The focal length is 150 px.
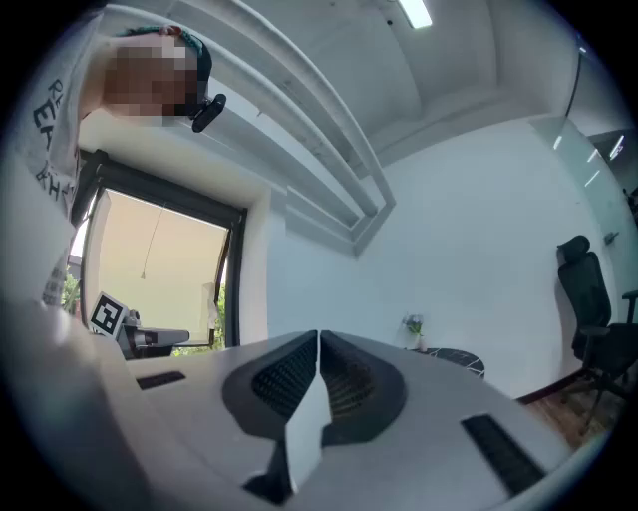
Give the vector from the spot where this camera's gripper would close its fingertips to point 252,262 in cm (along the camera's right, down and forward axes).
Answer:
(-31.0, -1.3, 55.5)

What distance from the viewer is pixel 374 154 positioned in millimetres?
852

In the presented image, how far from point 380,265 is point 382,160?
4.447 feet

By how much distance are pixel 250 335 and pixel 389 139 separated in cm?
256.0

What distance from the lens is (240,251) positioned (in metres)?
0.765

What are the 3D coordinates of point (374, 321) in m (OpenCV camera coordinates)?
(0.473, 0.598, 1.228)

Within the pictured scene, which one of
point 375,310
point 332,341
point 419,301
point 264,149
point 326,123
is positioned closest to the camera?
point 332,341

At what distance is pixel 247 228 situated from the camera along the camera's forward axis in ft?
2.613

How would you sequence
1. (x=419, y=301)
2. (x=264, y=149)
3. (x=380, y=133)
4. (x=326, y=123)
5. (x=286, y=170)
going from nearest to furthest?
1. (x=264, y=149)
2. (x=286, y=170)
3. (x=419, y=301)
4. (x=326, y=123)
5. (x=380, y=133)

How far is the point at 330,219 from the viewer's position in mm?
1303

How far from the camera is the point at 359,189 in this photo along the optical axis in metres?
1.123

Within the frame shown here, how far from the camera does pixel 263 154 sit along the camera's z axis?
2.419 ft

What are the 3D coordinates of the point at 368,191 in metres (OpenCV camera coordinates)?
(0.534, -0.714, 1.581)

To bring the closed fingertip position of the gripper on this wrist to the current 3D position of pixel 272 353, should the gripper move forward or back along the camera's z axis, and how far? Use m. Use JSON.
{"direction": "back", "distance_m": 0.035}

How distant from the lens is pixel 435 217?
1102 millimetres

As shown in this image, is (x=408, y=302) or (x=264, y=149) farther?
(x=408, y=302)

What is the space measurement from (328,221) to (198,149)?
1.002 meters

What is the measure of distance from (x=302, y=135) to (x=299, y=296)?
863mm

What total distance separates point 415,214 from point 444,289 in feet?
2.300

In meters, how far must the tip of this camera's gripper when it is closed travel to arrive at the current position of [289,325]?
0.540

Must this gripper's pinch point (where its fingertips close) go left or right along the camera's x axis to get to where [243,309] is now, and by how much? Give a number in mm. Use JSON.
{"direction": "left", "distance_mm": 352}

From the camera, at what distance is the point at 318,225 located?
43.64 inches

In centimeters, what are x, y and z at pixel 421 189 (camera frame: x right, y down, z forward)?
(96.0, -62.6, 122.0)

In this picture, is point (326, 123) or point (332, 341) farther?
point (326, 123)

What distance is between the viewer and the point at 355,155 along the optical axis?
1962 millimetres

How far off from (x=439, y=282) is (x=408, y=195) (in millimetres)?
860

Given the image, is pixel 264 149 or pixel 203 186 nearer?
pixel 203 186
